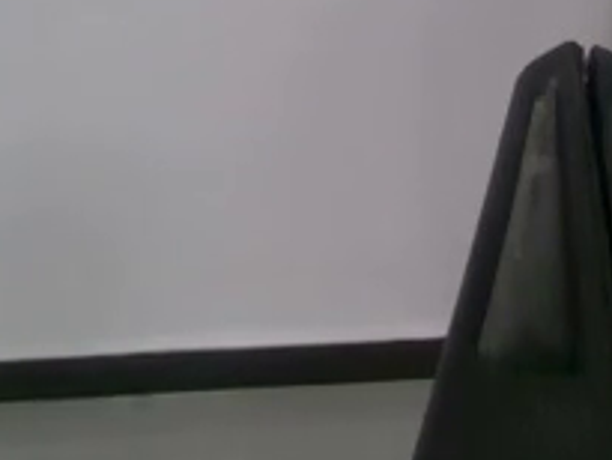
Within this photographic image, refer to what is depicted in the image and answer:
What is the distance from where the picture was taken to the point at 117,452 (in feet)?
3.10

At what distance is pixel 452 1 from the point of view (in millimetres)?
596

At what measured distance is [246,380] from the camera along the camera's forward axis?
952 mm

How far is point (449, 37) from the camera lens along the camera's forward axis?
0.62 metres

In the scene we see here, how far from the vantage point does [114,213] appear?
780 millimetres

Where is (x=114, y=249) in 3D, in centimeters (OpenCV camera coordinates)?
(-14.4, 1.3, 81.8)

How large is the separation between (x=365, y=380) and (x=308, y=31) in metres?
0.42

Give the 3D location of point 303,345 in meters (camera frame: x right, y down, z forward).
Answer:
(0.003, 0.102, 0.907)

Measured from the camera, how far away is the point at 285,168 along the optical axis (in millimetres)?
731

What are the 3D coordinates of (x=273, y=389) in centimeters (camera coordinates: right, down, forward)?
(-2.4, 14.7, 95.4)

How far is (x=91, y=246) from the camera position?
0.81 metres

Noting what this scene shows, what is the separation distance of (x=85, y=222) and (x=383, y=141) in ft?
0.80

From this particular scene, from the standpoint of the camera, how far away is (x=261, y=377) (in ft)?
3.10

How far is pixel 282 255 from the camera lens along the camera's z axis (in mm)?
815

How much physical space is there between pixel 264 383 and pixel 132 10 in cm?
44.0
